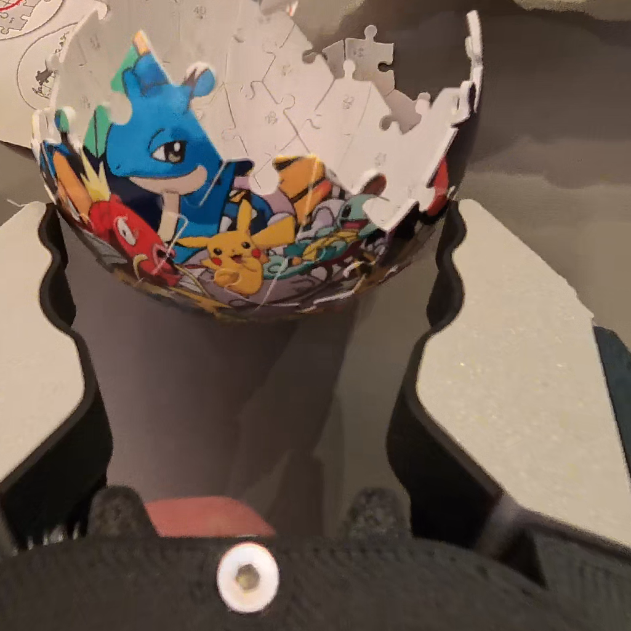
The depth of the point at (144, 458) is 7.2 inches.
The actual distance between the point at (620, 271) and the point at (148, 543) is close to 8.8 inches.
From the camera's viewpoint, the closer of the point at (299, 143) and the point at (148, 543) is the point at (148, 543).
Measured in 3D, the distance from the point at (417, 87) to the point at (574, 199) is 3.3 inches.
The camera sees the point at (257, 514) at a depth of 7.3 inches.
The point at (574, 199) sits 8.8 inches from the camera.
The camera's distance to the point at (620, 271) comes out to 8.7 inches.
